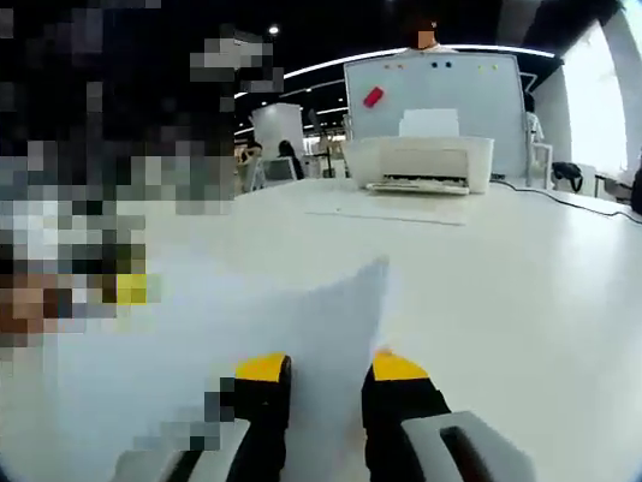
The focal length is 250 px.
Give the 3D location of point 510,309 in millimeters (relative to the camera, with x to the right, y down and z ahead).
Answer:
(138, 50, 142)

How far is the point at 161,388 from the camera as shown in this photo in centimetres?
10.4

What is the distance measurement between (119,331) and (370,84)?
1313 millimetres

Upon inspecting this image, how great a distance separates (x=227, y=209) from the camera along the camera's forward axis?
0.644m

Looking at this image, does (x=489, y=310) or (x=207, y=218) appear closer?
(x=489, y=310)

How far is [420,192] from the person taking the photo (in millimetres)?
606

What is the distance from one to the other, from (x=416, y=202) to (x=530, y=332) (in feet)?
1.366

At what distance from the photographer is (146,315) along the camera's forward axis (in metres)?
0.179

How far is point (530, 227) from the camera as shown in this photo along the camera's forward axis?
0.961ft

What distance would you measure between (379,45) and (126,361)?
14.510ft

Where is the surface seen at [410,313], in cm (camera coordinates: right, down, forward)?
(6.2, 5.0, 16.3)

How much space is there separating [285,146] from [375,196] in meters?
2.663

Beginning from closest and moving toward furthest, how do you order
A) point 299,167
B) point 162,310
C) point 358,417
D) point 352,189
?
point 358,417 < point 162,310 < point 352,189 < point 299,167

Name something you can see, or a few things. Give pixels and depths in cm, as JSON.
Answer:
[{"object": "papers", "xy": [241, 328], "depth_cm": 16.4}, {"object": "single thin sheet", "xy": [384, 216], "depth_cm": 40.9}, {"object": "whiteboard", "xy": [439, 100], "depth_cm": 93.8}, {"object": "white printer", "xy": [421, 164], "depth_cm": 62.4}, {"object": "table", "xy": [541, 286], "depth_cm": 15.6}]

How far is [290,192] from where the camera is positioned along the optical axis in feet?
2.667

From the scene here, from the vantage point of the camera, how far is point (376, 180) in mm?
724

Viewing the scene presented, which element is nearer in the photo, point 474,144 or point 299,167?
point 474,144

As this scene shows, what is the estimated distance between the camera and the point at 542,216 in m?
0.339
